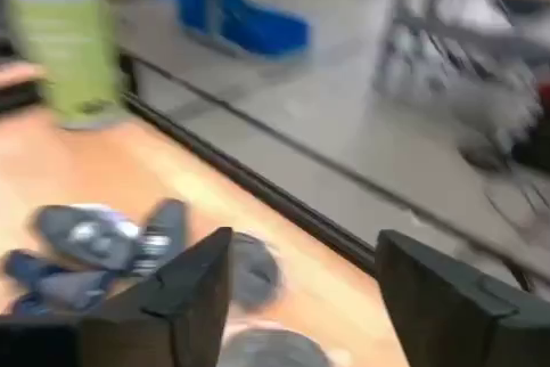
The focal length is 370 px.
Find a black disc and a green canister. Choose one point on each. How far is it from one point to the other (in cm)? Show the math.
Black disc: at (256, 272), depth ~ 36.9 cm
Green canister: at (58, 5), depth ~ 45.3 cm
Offset across the image ~ 39.7 cm
Depth offset = 45.3 - 36.9 = 8.4 cm
Distance = sqrt(offset across the image**2 + depth offset**2) = sqrt(39.7**2 + 8.4**2) = 40.6 cm
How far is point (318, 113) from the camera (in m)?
2.278
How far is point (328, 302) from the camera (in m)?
0.356
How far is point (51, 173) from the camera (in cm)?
47.9
